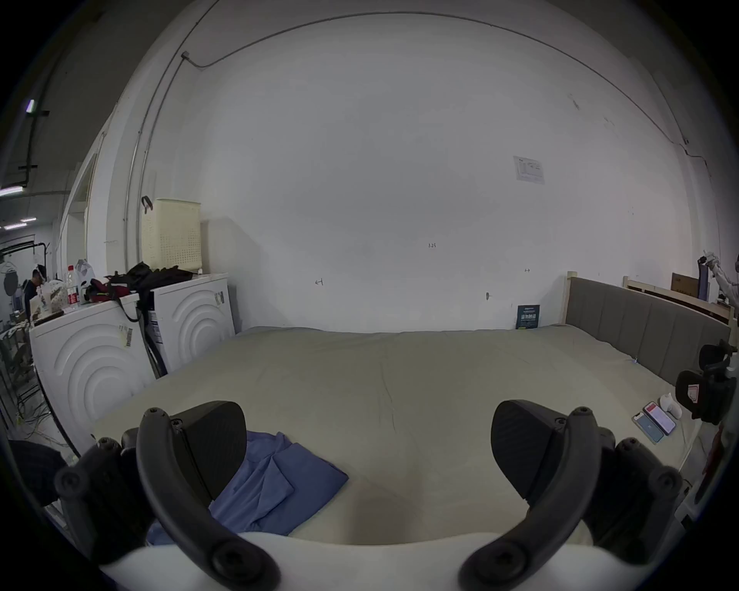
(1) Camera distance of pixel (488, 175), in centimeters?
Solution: That's 101.1 centimeters.
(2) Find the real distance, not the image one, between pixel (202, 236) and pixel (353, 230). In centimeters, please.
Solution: approx 118.3 centimeters
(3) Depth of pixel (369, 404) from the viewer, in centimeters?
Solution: I'd say 56.8 centimeters.
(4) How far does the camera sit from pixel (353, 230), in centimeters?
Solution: 117.2 centimeters from the camera.
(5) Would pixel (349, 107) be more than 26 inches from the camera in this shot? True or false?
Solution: True
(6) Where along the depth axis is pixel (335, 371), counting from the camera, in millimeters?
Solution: Pixel (335, 371) sits about 753 millimeters away.
